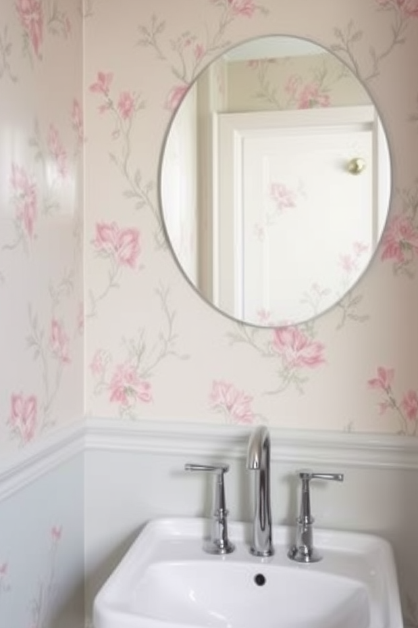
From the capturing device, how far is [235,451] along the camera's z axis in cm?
138

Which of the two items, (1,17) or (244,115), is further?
(244,115)

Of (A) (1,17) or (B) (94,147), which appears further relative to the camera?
(B) (94,147)

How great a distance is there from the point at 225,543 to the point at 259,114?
2.95 feet

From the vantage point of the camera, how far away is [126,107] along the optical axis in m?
1.44

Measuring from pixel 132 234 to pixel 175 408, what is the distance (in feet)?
1.32

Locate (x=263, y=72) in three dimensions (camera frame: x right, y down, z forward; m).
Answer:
(0.12, -0.51, 1.36)

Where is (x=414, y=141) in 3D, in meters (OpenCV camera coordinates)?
(0.42, -0.35, 1.29)

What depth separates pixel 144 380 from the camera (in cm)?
144

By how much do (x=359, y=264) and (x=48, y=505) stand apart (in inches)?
31.6

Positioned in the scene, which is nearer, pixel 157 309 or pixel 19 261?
pixel 19 261

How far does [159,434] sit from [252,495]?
24 centimetres

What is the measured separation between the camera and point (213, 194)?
139cm

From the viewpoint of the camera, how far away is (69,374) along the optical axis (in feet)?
4.57

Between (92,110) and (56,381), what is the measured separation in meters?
0.62

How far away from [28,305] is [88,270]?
0.27 meters

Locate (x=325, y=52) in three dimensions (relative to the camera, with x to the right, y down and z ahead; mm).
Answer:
(243, -541, 1330)

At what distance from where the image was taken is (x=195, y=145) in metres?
1.40

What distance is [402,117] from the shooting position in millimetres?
1300

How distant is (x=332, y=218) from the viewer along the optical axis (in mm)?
1325

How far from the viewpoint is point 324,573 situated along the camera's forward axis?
1.18 metres
